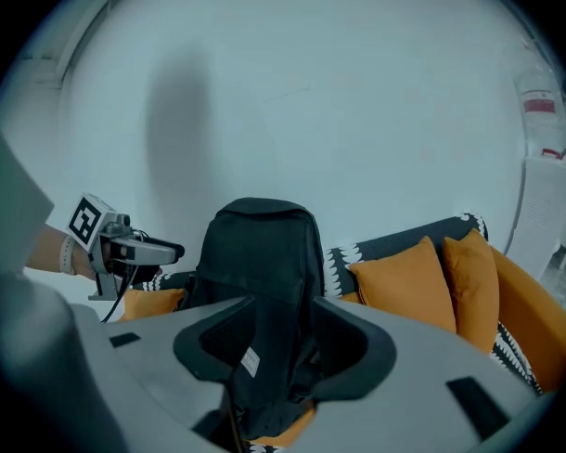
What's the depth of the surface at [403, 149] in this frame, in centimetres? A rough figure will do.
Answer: 23 centimetres.
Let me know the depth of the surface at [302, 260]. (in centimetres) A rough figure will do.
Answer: 17 centimetres.
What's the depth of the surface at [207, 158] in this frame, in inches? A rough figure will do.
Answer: 12 inches.
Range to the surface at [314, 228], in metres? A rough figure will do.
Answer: 0.18 metres.
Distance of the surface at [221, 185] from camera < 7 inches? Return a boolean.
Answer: False
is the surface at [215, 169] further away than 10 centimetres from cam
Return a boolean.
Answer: True
